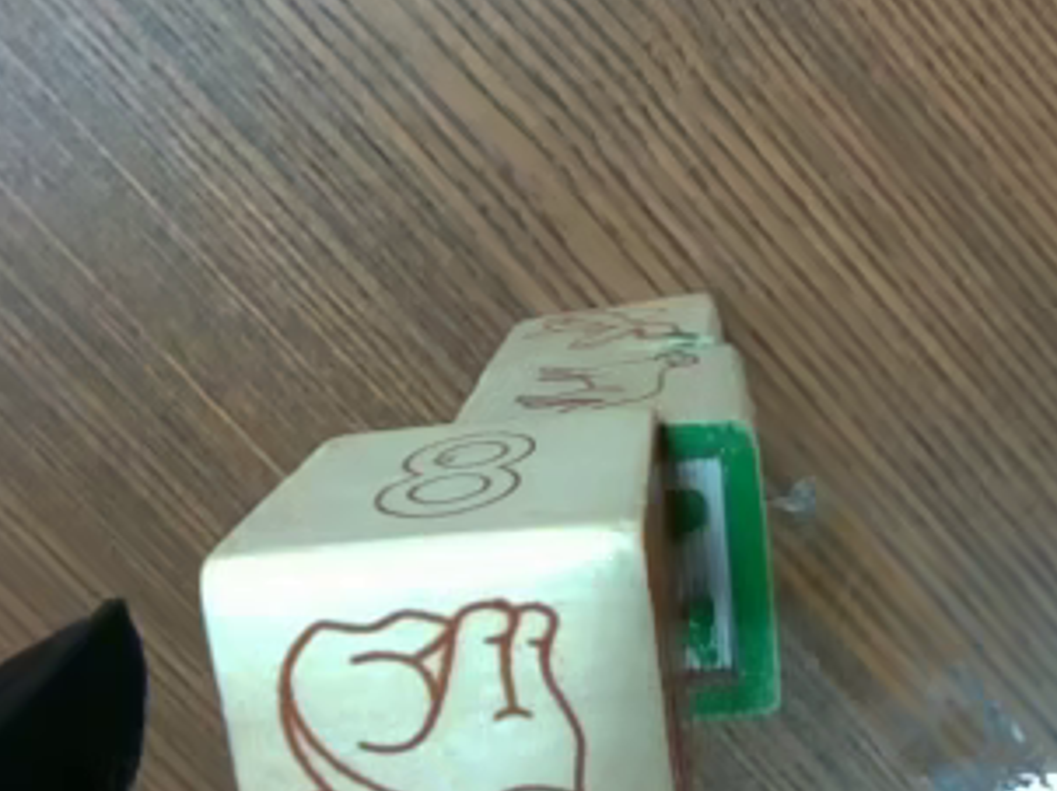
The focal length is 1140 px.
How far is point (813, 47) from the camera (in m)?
0.157
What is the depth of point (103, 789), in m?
0.087
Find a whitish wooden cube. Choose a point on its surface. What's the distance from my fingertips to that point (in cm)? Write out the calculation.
Where the fingertips would meet: at (634, 679), depth ≈ 9.5 cm
Whitish wooden cube: at (432, 586), depth ≈ 7.5 cm
Ahead = object depth - fingertip depth = 7.5 - 9.5 = -2.0 cm
Right of the fingertips ≈ -1.3 cm
Down from the fingertips ≈ -1.3 cm
Straight-line distance = √(ahead² + right² + down²) = √((-2.0)² + (-1.3)² + (-1.3)²) = 2.7 cm
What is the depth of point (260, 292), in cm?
16.6
